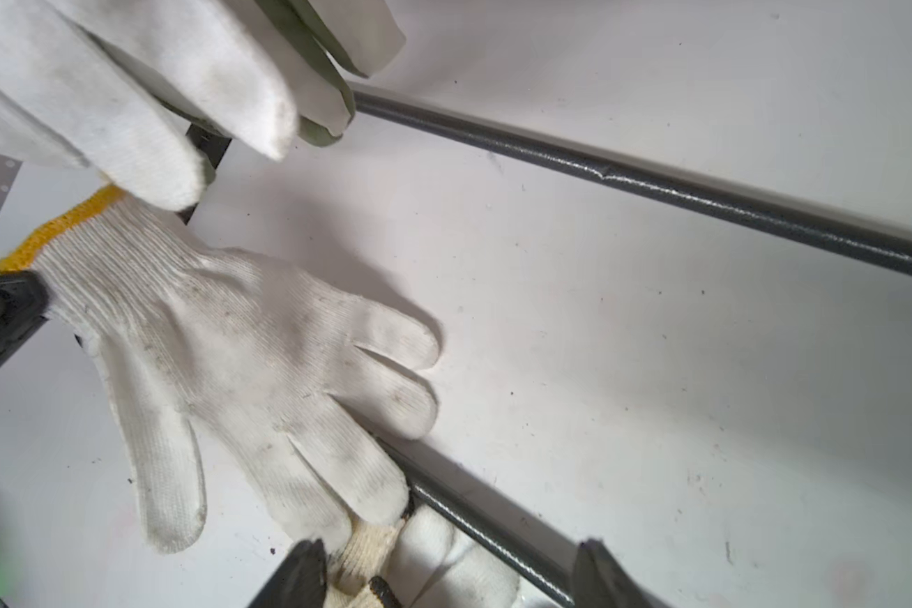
Which edge of the image, right or left, is the gripper closer to than the yellow cuff is?
Answer: right
If the knitted glove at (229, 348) were moved slightly rightward in the frame, would it get farther from the yellow cuff in the image?
Answer: yes
Going by the picture, should the knitted glove be shifted right or left to make it more off-centre?
Answer: left
